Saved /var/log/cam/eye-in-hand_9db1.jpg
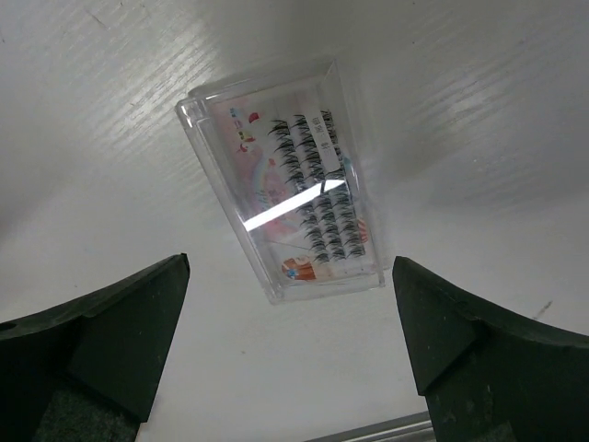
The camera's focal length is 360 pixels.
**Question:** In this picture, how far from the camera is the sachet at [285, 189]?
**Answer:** around 0.167 meters

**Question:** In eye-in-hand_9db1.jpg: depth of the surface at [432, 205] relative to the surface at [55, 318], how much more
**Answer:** around 0.088 meters

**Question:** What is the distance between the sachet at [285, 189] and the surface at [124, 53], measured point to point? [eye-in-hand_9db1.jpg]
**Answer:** around 0.083 meters

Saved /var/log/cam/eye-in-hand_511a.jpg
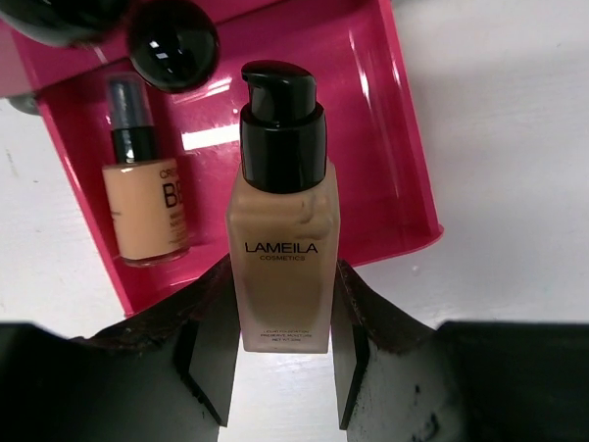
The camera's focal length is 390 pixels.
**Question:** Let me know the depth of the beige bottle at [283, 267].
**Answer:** around 0.106 meters

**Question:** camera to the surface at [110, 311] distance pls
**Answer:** around 0.249 meters

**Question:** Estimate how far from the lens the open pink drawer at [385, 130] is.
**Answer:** around 0.208 meters

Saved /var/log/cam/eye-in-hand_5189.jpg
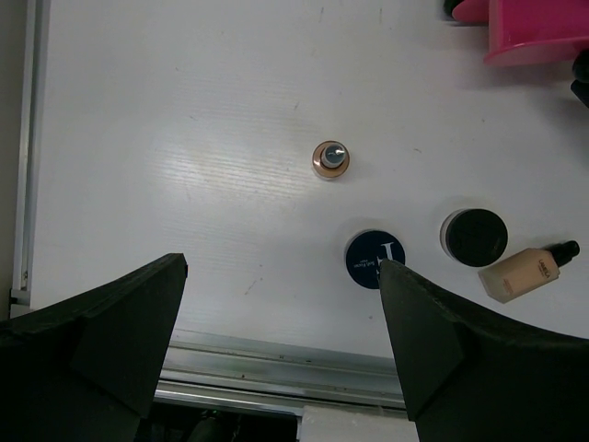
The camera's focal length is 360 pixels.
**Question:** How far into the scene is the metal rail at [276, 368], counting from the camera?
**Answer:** around 0.428 meters

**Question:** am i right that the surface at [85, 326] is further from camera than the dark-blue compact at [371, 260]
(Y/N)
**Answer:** N

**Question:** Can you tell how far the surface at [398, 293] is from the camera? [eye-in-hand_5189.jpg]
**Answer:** around 0.123 meters

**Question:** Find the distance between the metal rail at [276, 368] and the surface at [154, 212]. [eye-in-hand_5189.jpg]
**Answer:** around 0.232 meters

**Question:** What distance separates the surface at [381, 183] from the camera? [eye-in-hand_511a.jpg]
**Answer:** around 0.218 meters

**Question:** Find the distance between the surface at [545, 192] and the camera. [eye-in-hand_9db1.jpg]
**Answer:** around 0.162 meters

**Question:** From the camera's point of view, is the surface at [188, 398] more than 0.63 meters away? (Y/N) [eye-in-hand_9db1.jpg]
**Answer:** N

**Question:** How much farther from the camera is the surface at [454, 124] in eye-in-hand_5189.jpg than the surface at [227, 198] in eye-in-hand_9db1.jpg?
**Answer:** 0.222 meters

